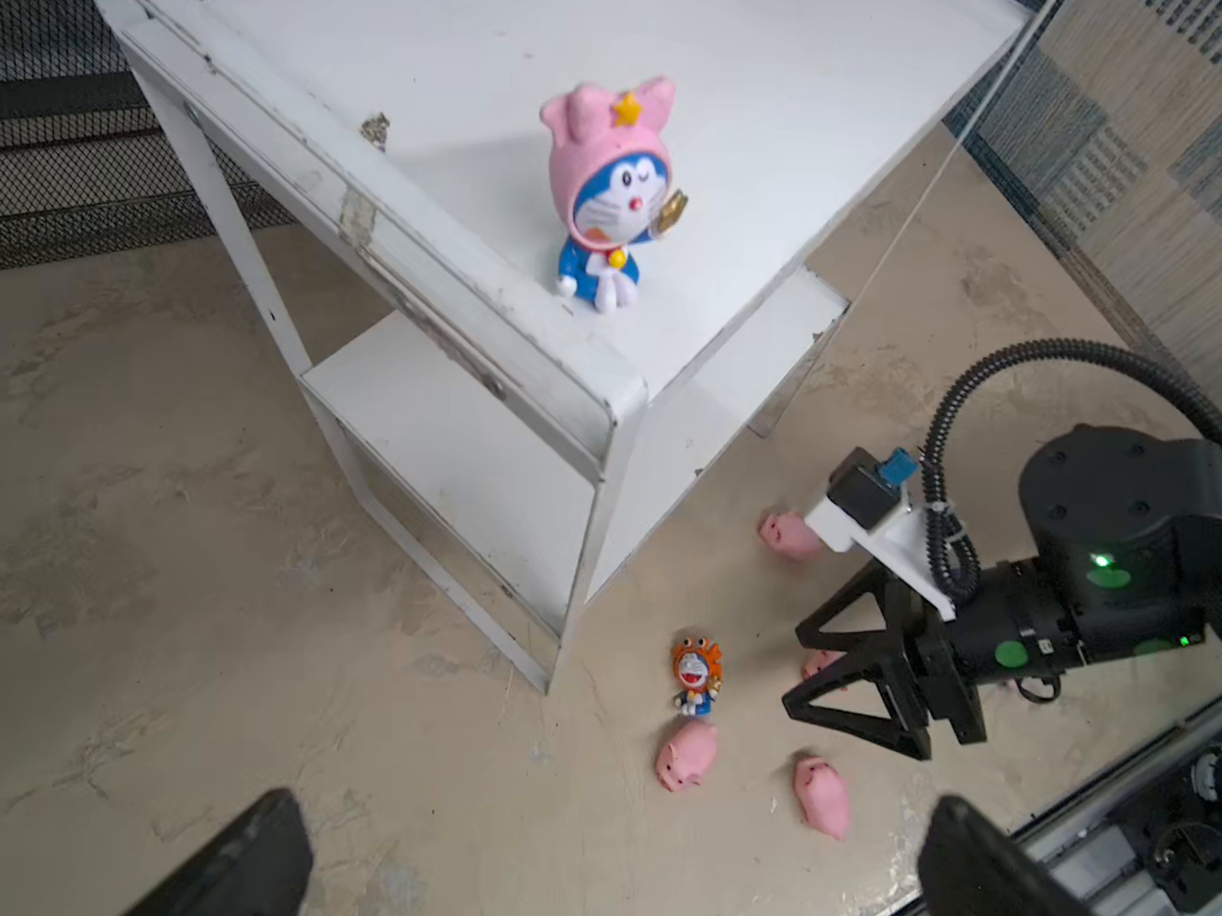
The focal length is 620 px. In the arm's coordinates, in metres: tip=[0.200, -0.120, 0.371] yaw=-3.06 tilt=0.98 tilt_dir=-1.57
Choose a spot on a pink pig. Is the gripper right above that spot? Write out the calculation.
Pink pig: at (690, 752)
Where the gripper would land: (552, 842)
Error right in the picture ≈ 0.090 m
Error up in the picture ≈ 0.050 m
Picture right, in the arm's axes = (cos(yaw), sin(yaw)) = (cos(-3.06), sin(-3.06)) = (-0.997, -0.082)
Picture up, in the arm's axes = (-sin(yaw), cos(yaw)) = (0.082, -0.997)
Move = error right × picture right + error up × picture up = 0.090 × (-0.997, -0.082) + 0.050 × (0.082, -0.997) = (-0.086, -0.057) m
New position = tip + move = (0.200, -0.120) + (-0.086, -0.057) = (0.114, -0.177) m
Length of the move = √((-0.086)² + (-0.057)²) = 0.103 m
Lined up (within 0.02 m)? 0.103 ≥ 0.02, so no
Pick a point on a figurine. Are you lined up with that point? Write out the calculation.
Figurine: at (611, 169)
Where the gripper would land: (552, 842)
Error right in the picture ≈ -0.003 m
Error up in the picture ≈ 0.121 m
Picture right, in the arm's axes = (cos(yaw), sin(yaw)) = (cos(-3.06), sin(-3.06)) = (-0.997, -0.082)
Picture up, in the arm's axes = (-sin(yaw), cos(yaw)) = (0.082, -0.997)
Move = error right × picture right + error up × picture up = -0.003 × (-0.997, -0.082) + 0.121 × (0.082, -0.997) = (0.013, -0.120) m
New position = tip + move = (0.200, -0.120) + (0.013, -0.120) = (0.213, -0.240) m
Length of the move = √(0.013² + (-0.120)²) = 0.121 m
Lined up (within 0.02 m)? 0.121 ≥ 0.02, so no
